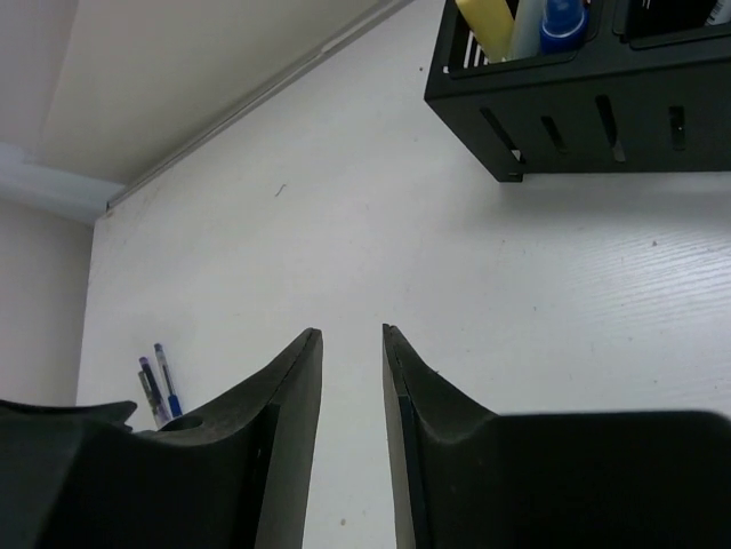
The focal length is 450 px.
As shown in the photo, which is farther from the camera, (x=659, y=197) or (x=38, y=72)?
(x=38, y=72)

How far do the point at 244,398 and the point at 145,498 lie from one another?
4.7 centimetres

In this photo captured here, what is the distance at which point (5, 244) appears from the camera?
2.488 feet

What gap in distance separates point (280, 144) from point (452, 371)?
348 mm

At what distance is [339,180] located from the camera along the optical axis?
473 mm

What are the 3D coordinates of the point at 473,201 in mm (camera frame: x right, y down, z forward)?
(88, -63, 378)

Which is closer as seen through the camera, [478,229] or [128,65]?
[478,229]

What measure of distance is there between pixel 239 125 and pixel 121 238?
0.982 ft

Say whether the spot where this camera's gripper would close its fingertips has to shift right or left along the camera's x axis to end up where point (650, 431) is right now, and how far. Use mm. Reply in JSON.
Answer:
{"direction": "right", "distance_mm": 26}

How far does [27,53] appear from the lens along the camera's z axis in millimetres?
543

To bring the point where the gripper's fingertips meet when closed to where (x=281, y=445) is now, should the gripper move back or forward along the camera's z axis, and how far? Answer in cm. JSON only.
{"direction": "back", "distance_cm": 6.8}

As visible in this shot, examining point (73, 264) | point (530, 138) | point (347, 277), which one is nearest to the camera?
point (530, 138)

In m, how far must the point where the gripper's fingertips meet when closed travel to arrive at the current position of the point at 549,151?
0.212

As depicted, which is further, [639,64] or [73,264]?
[73,264]

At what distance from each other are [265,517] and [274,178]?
1.645 feet

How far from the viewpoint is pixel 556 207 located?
1.102 feet

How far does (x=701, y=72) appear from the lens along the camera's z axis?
0.617 ft

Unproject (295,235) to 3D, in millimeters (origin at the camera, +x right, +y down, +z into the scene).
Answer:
(-79, -47, 495)

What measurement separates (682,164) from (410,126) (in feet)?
0.771

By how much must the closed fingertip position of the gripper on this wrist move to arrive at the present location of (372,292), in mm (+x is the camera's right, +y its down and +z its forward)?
(10, -6, 268)

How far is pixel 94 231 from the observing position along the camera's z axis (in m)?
0.808

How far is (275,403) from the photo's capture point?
8.4cm

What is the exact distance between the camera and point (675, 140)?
0.246 metres

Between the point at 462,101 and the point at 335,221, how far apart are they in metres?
0.231

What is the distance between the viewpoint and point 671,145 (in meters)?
0.250

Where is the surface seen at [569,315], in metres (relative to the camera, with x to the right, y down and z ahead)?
(0.141, 0.026, 0.314)

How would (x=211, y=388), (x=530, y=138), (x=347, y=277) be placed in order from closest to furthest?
(x=530, y=138), (x=347, y=277), (x=211, y=388)
